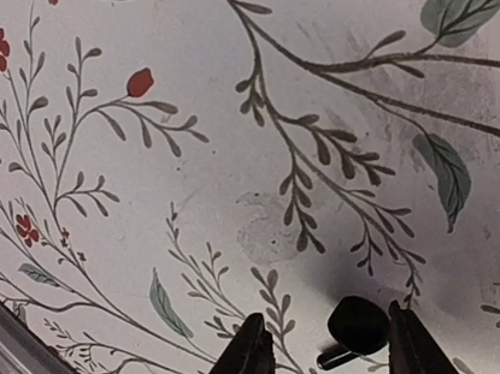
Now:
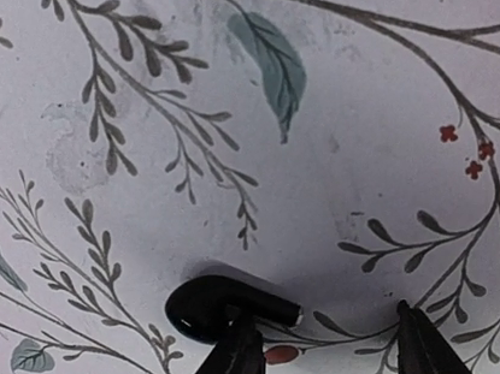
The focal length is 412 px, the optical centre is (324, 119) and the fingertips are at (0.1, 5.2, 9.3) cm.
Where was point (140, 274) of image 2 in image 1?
[312, 329]
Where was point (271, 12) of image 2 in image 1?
[447, 134]
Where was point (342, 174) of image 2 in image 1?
[490, 255]
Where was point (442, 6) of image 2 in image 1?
out of view
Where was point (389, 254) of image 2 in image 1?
out of view
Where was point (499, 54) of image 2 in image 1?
out of view
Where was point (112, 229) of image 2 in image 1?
[293, 293]
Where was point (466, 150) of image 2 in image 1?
out of view
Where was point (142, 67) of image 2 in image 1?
[338, 171]
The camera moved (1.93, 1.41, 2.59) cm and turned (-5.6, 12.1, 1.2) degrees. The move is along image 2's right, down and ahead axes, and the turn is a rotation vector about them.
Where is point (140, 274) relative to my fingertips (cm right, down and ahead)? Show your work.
Same point in image 1: (312, 329)
Lens distortion: too large to triangulate
Estimated depth ≈ 9.2 cm
Right of the camera ≈ -4.7 cm
Down from the camera ≈ 4.0 cm
From the fingertips = (right, down, depth) - fingertips = (-4.7, 4.0, 9.2) - (0.1, 5.2, 9.3) = (-4.8, -1.2, -0.1) cm
Between the fingers? maybe
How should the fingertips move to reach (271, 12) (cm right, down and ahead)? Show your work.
Same point in image 1: (447, 134)
Lens distortion: too large to triangulate
Estimated depth ≈ 7.7 cm
Right of the camera = (x - centre x) × depth / focal length = (271 - 324) × 7.7 / 412 = -1.0 cm
Down from the camera = (y - centre y) × depth / focal length = (12 - 119) × 7.7 / 412 = -2.0 cm
From the fingertips = (right, down, depth) - fingertips = (-1.0, -2.0, 7.7) - (0.1, 5.2, 9.3) = (-1.1, -7.2, -1.6) cm
Between the fingers? no
